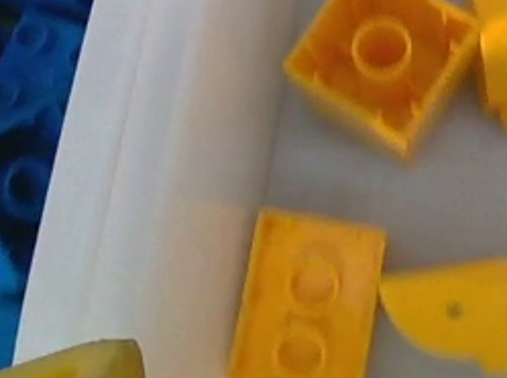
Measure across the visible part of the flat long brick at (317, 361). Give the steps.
Actual size ~ 3.1 cm
Endpoints: (233, 348), (366, 370)
Size in the image = sqrt((366 - 233)**2 + (370 - 348)**2) = 135 px
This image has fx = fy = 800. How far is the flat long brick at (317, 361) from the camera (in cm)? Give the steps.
Distance from the camera = focal length * actual size / size in the image = 800 * 3.1 / 135 = 18.4 cm
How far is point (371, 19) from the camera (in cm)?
18.0
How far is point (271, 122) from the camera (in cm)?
20.5
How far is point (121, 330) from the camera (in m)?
0.128
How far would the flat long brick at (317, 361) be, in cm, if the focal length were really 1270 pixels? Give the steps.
Distance from the camera = focal length * actual size / size in the image = 1270 * 3.1 / 135 = 29.2 cm
